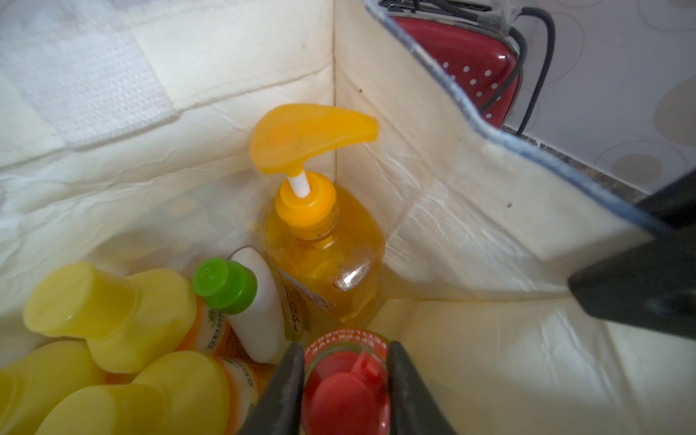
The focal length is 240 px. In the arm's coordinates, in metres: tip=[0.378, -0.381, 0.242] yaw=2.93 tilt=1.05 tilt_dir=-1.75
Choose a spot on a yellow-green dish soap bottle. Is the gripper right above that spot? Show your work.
Yellow-green dish soap bottle: pixel (344, 395)
Going straight down, the gripper lands at: (345, 354)
Error right in the picture ≈ 0.001 m
Error up in the picture ≈ -0.012 m
Picture right, in the arm's axes = (cos(yaw), sin(yaw)) = (cos(2.93), sin(2.93)) = (-0.978, 0.210)
Picture up, in the arm's axes = (-sin(yaw), cos(yaw)) = (-0.210, -0.978)
Move = error right · picture right + error up · picture up = 0.001 · (-0.978, 0.210) + (-0.012) · (-0.210, -0.978) = (0.002, 0.012) m
Target = tip + move = (0.378, -0.381) + (0.002, 0.012) = (0.380, -0.369) m
Length of the move = √(0.002² + 0.012²) = 0.012 m
Lined up (within 0.02 m)? 0.012 < 0.02, so yes
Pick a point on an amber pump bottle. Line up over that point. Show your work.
Amber pump bottle: pixel (324, 248)
Going straight down, the gripper lands at: (345, 354)
Error right in the picture ≈ -0.015 m
Error up in the picture ≈ 0.060 m
Picture right, in the arm's axes = (cos(yaw), sin(yaw)) = (cos(2.93), sin(2.93)) = (-0.978, 0.210)
Picture up, in the arm's axes = (-sin(yaw), cos(yaw)) = (-0.210, -0.978)
Move = error right · picture right + error up · picture up = -0.015 · (-0.978, 0.210) + 0.060 · (-0.210, -0.978) = (0.002, -0.062) m
Target = tip + move = (0.378, -0.381) + (0.002, -0.062) = (0.380, -0.443) m
Length of the move = √(0.002² + (-0.062)²) = 0.062 m
Already lined up (within 0.02 m)? 0.062 ≥ 0.02, so no
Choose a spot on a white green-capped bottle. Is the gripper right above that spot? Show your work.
White green-capped bottle: pixel (256, 301)
Going straight down, the gripper lands at: (345, 354)
Error right in the picture ≈ -0.064 m
Error up in the picture ≈ 0.036 m
Picture right, in the arm's axes = (cos(yaw), sin(yaw)) = (cos(2.93), sin(2.93)) = (-0.978, 0.210)
Picture up, in the arm's axes = (-sin(yaw), cos(yaw)) = (-0.210, -0.978)
Move = error right · picture right + error up · picture up = -0.064 · (-0.978, 0.210) + 0.036 · (-0.210, -0.978) = (0.055, -0.049) m
Target = tip + move = (0.378, -0.381) + (0.055, -0.049) = (0.433, -0.430) m
Length of the move = √(0.055² + (-0.049)²) = 0.074 m
Lined up (within 0.02 m)? 0.074 ≥ 0.02, so no
